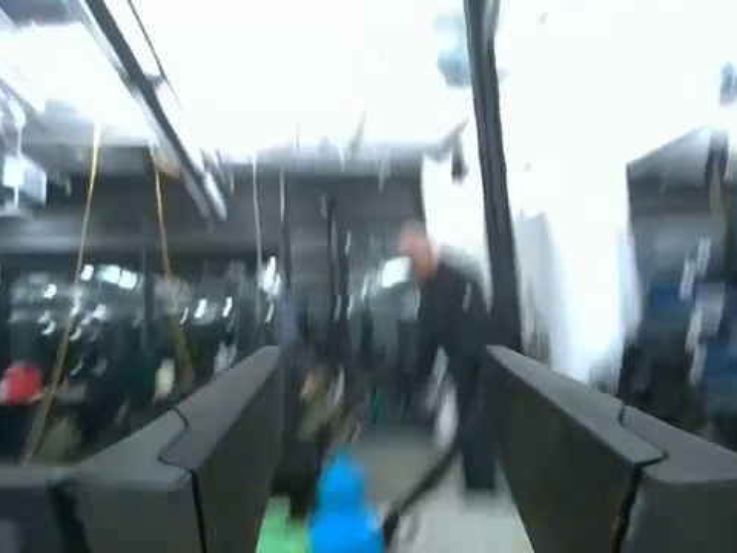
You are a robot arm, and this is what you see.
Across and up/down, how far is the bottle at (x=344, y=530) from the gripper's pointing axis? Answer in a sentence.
To center the bottle at (x=344, y=530) on the tool axis, the gripper moves 0.009 m to the left and 0.337 m down.
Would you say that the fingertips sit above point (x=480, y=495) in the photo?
Yes.
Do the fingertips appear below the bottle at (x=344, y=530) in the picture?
No.
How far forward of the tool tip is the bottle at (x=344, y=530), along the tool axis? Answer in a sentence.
Only counting the approach direction, the bottle at (x=344, y=530) is forward of the fingertip plane by 0.274 m.
